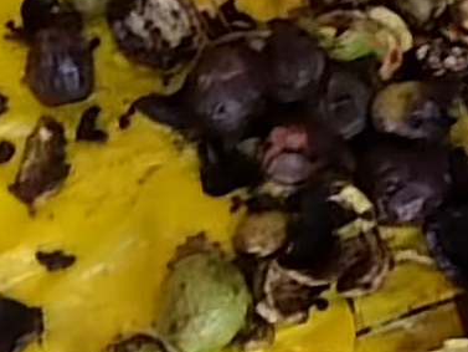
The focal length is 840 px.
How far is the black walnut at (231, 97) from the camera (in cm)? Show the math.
Endpoints: (228, 42), (228, 140)
Real size ≈ 5.2 cm
Size in pixels = 140 − 42 = 98 px
Distance = focal length × real size / size in pixels = 840 × 5.2 / 98 = 44.6 cm
